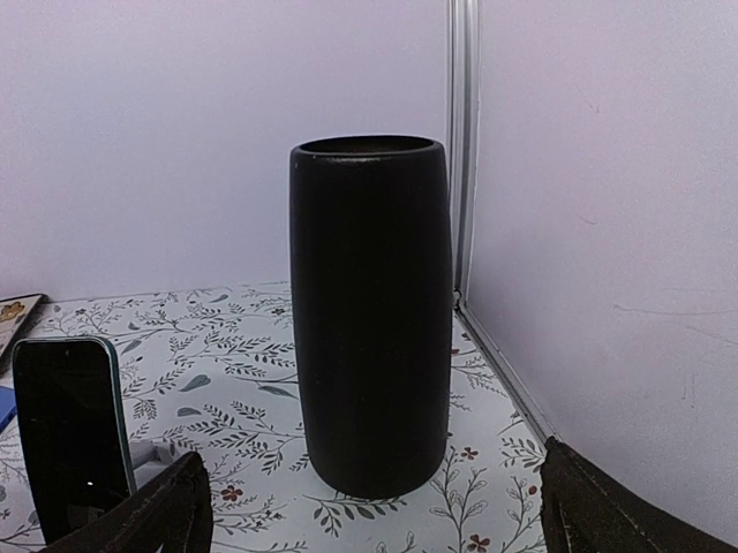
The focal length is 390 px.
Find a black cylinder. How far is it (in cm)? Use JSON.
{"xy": [370, 229], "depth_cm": 16.0}
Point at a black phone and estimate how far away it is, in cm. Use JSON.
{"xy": [65, 377], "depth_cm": 14.9}
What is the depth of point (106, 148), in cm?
40.9
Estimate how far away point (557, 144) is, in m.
0.30
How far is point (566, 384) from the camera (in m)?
0.31
